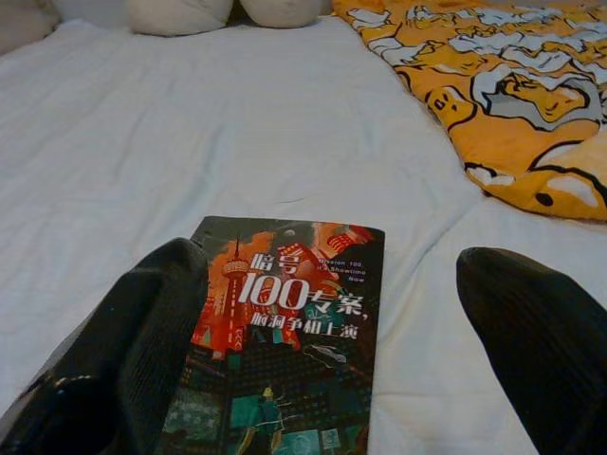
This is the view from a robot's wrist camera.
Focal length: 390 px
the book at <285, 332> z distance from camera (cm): 22
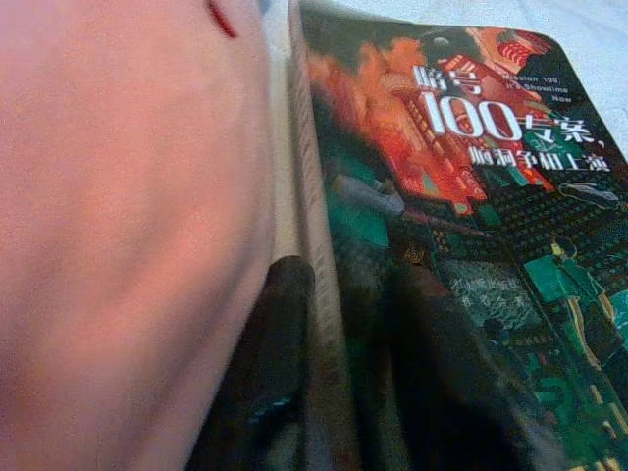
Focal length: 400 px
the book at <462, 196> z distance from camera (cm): 12
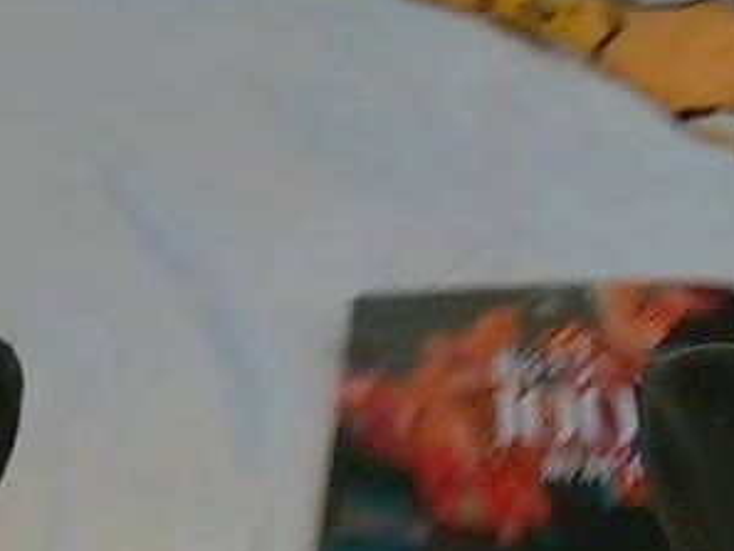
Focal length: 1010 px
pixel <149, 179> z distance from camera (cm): 50
